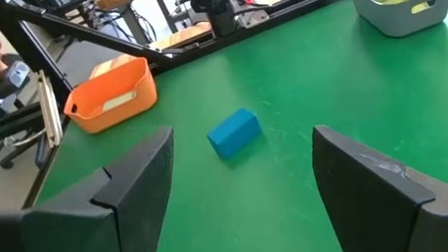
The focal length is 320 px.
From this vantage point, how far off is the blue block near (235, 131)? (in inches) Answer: Estimated at 15.3 in.
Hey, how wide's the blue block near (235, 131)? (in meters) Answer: It measures about 0.038 m.
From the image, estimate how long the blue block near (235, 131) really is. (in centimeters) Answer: Looks like 6.3 cm.
